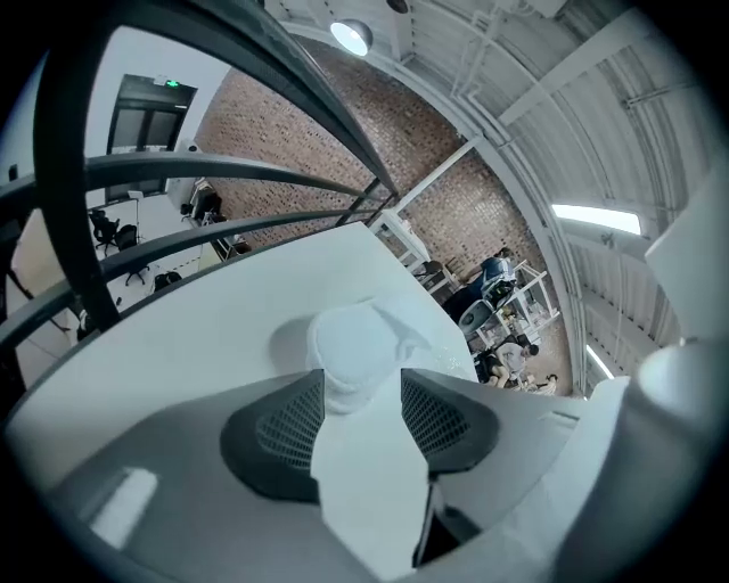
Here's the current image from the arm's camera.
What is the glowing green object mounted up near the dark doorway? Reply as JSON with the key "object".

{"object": "exit sign"}

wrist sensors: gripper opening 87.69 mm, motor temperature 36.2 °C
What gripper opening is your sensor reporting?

87.69 mm

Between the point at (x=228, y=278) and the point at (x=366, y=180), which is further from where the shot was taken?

Of the pair the point at (x=366, y=180) and the point at (x=228, y=278), the one farther out is the point at (x=366, y=180).

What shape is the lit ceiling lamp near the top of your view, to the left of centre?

round

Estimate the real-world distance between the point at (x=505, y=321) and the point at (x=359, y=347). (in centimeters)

distance from the point at (x=505, y=321) to the point at (x=359, y=347) is roughly 311 centimetres

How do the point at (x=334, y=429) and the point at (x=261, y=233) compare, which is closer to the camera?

Depth-wise, of the point at (x=334, y=429) and the point at (x=261, y=233), the nearer is the point at (x=334, y=429).

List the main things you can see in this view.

gripper fingers, white table, white cloth-like object, black railing, brick wall, chairs, people, ceiling lights

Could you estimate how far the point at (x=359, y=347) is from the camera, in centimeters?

The camera sees the point at (x=359, y=347) at a depth of 20 centimetres.

